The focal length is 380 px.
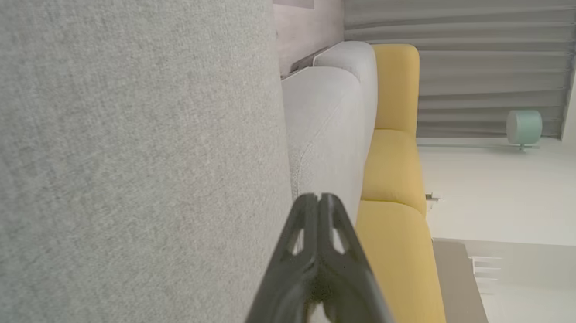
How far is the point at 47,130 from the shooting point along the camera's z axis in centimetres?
12.1

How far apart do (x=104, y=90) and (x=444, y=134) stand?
151.60 inches

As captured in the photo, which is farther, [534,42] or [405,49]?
[534,42]

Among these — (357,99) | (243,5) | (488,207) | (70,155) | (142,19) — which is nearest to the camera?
(70,155)

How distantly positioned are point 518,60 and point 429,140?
3.397 feet

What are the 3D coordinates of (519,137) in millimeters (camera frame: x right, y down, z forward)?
(1867, -201, 2929)

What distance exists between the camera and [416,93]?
2758 mm

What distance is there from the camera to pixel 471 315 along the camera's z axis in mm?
1427

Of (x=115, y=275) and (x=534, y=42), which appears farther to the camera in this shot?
(x=534, y=42)

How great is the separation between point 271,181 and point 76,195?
0.203 metres

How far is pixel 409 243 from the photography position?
1.402 m

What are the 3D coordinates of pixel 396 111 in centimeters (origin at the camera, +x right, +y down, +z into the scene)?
(79.5, -37.0, 275.9)

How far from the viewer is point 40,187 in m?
0.119

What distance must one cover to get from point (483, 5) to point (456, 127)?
1.107 meters

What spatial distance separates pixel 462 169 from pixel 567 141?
1.353 metres

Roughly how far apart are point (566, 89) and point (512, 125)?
30.78 inches

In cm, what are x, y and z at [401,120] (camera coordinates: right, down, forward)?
(83.8, -30.3, 276.4)

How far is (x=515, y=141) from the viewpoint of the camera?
9.754 ft

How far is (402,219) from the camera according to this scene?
158.7 cm

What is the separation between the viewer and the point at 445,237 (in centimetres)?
195.4

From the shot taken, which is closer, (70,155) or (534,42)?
(70,155)

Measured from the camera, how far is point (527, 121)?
289.3 centimetres

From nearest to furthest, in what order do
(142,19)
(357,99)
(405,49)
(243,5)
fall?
(142,19) < (243,5) < (357,99) < (405,49)
